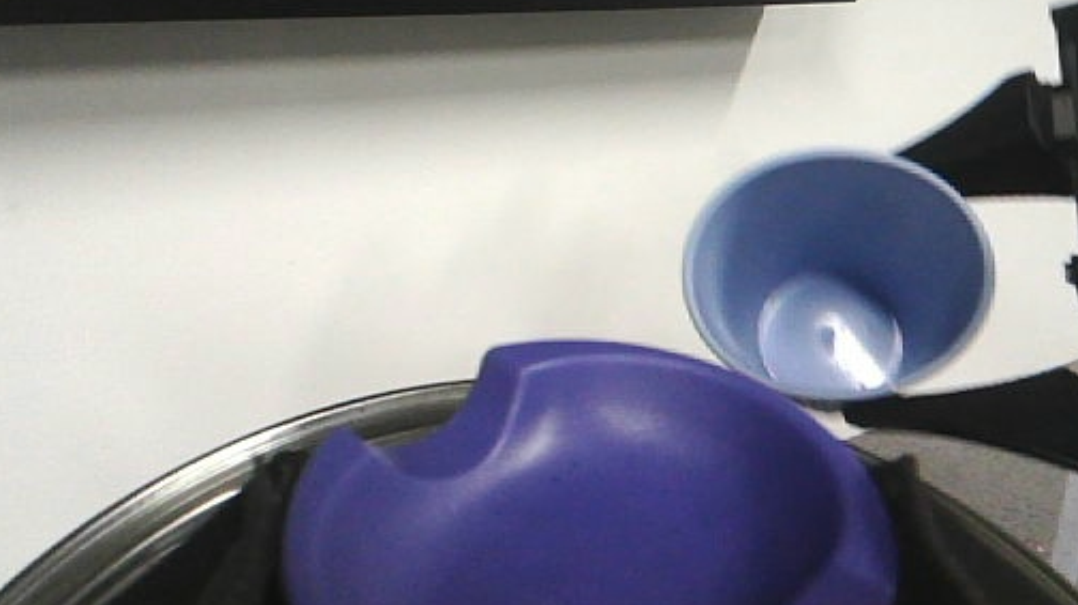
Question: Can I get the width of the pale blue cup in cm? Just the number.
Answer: 8.8

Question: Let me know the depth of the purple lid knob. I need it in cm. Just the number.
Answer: 10.1

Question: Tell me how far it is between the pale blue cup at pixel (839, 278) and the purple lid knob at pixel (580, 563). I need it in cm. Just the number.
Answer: 26.1

